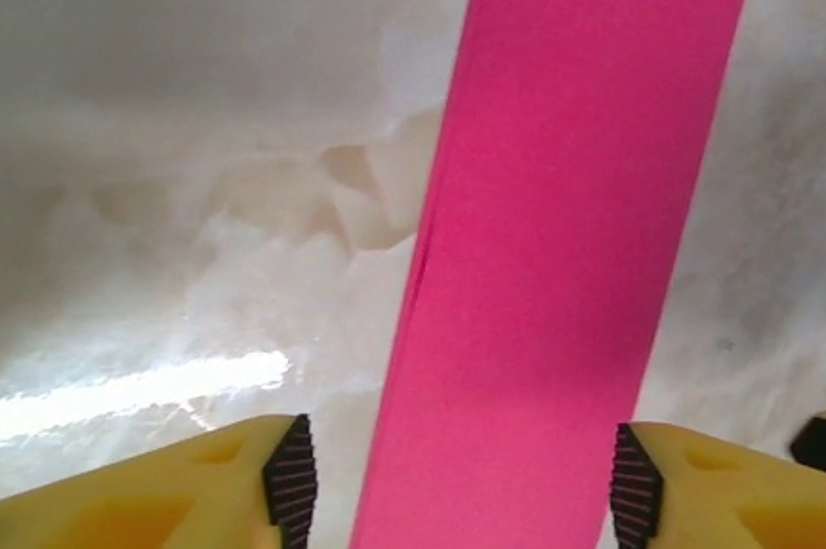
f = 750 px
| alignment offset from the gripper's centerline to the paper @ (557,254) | right by 22 millimeters / down by 22 millimeters |
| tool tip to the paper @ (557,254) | 89 millimeters |
